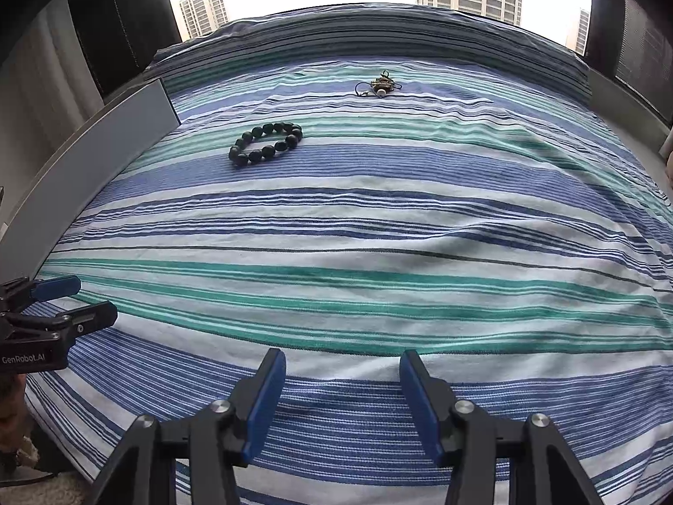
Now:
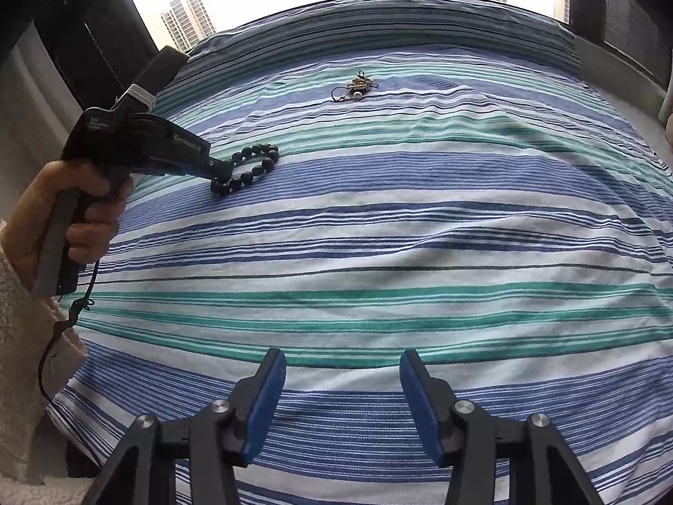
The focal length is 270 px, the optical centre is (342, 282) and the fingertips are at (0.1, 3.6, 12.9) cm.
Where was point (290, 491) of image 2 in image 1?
[289, 496]
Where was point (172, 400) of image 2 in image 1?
[155, 383]
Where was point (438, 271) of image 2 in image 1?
[468, 262]
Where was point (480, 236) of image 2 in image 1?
[508, 233]
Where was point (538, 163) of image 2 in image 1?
[554, 176]
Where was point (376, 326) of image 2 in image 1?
[406, 311]
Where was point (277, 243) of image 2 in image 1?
[296, 218]
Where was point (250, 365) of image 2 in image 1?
[256, 347]
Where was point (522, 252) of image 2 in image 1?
[544, 253]
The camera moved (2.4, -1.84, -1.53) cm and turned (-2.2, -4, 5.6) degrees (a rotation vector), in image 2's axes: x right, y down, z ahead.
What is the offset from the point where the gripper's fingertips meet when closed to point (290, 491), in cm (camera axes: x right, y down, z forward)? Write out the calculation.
Same point in image 1: (289, 496)
Lens distortion: too large to triangulate
Depth ≈ 11.1 cm
Right of the camera ≈ -2.8 cm
Down from the camera ≈ 11.3 cm
From the fingertips = (right, down, depth) - fingertips = (-2.8, 11.3, 11.1) - (0.1, 3.6, 12.9) = (-2.9, 7.7, -1.8) cm
If I closed now, would that point be between the fingertips? no
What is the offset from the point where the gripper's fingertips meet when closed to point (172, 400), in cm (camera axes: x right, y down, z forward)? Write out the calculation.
Same point in image 1: (155, 383)
Lens distortion: too large to triangulate
Depth ≈ 14.8 cm
Right of the camera ≈ -11.9 cm
Down from the camera ≈ 8.3 cm
From the fingertips = (right, down, depth) - fingertips = (-11.9, 8.3, 14.8) - (0.1, 3.6, 12.9) = (-12.0, 4.7, 1.9) cm
If I closed now, would that point be between the fingertips? no
